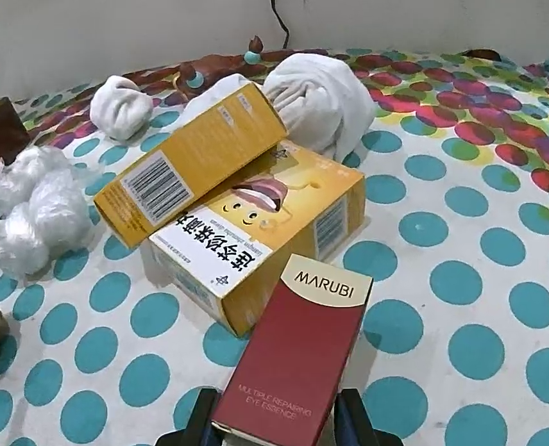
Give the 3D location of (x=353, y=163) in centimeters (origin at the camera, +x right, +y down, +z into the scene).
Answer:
(4.5, -3.5, 22.3)

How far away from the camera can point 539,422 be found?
10.8 centimetres

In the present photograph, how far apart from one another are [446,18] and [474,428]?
34.7 cm

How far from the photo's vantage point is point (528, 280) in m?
0.152

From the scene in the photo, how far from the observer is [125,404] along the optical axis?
0.140 metres

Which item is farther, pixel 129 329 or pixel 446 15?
pixel 446 15

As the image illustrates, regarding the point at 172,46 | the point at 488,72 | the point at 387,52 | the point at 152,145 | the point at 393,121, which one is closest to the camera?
the point at 393,121

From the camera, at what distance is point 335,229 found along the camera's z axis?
17.1cm

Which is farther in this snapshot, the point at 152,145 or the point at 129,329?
the point at 152,145

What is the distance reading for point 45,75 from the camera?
0.410m

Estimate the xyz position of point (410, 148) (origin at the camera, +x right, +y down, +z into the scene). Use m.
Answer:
(0.081, -0.047, 0.227)

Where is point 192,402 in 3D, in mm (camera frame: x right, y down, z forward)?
(-32, 68, 137)

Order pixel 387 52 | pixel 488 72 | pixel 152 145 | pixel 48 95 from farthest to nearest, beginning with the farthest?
pixel 48 95 → pixel 387 52 → pixel 488 72 → pixel 152 145

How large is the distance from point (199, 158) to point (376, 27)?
0.881 ft

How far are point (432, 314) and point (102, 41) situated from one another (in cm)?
41.8

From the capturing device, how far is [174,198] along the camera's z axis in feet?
0.534

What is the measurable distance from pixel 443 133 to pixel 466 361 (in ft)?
0.512

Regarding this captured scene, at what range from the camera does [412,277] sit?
0.164 metres

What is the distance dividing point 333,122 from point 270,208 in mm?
62

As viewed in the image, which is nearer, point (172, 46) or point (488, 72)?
point (488, 72)

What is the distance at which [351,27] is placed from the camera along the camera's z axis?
341 millimetres

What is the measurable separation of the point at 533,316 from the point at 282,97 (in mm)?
157

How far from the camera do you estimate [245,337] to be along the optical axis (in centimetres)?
15.5
